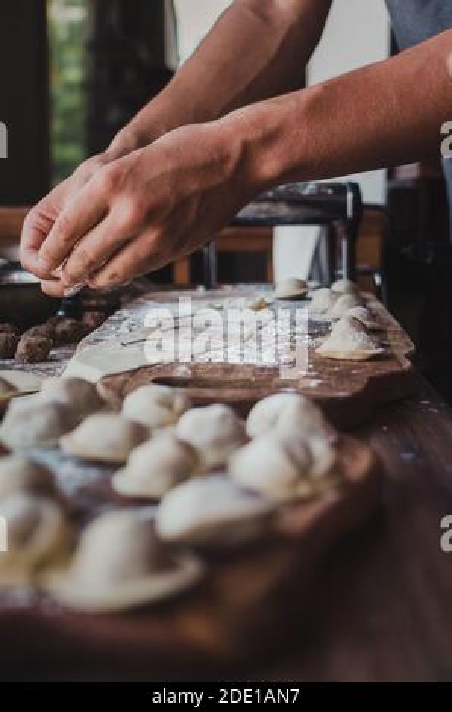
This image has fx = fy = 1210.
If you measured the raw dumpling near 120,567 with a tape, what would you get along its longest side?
0.055 metres
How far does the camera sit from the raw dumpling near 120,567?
0.427 metres
